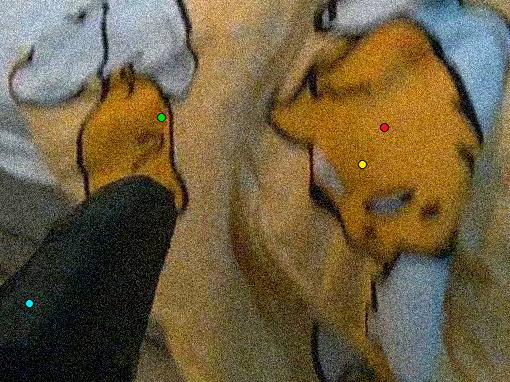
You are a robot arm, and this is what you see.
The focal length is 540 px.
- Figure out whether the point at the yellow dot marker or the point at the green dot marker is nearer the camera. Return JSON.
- {"result": "point at the yellow dot marker"}
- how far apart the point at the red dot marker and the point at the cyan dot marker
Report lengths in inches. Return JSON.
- {"result_in": 10.2}
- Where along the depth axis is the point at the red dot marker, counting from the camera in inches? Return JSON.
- {"result_in": 11.8}
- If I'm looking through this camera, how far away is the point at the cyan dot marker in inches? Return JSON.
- {"result_in": 2.6}
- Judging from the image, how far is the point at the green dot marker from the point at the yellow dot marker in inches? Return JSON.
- {"result_in": 6.4}
